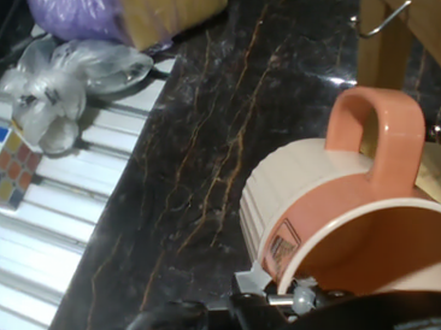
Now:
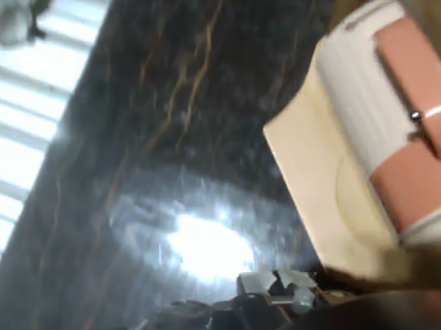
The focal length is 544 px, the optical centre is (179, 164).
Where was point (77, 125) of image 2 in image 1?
[114, 226]
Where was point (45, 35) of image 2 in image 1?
[88, 145]
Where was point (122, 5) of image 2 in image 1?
[160, 116]
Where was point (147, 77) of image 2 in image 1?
[183, 179]
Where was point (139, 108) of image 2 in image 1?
[174, 208]
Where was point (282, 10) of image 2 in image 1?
[310, 113]
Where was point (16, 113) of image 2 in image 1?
[56, 218]
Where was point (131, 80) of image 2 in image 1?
[168, 182]
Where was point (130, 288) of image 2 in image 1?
out of view
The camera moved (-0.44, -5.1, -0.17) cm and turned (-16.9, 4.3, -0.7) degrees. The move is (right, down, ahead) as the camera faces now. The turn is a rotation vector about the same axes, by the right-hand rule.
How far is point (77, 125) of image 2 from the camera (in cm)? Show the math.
Match in image 1: (114, 226)
Lens distortion: small
With the camera's turn undone = (114, 226) rotated by (16.9, -4.3, 0.7) degrees = (71, 63)
Parallax in y = 63 - 125 = -62 px
Pixels from centre = 63 - 164 = -101 px
Depth = (focal length * move down - pixels from centre * move ahead) / parallax = (544 * (-5.1) - (-101) * (-0.17)) / (-62) = (-2774.4 - 17.17) / (-62) = -2791.57 / (-62) = 45.0 cm
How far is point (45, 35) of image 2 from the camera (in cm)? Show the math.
Match in image 1: (88, 145)
Lens distortion: small
With the camera's turn undone = (88, 145) rotated by (16.9, -4.3, 0.7) degrees = (40, -26)
Parallax in y = -26 - 35 = -61 px
Pixels from centre = -26 - 164 = -190 px
Depth = (focal length * move down - pixels from centre * move ahead) / parallax = (544 * (-5.1) - (-190) * (-0.17)) / (-61) = (-2774.4 - 32.3) / (-61) = -2806.7 / (-61) = 46.0 cm
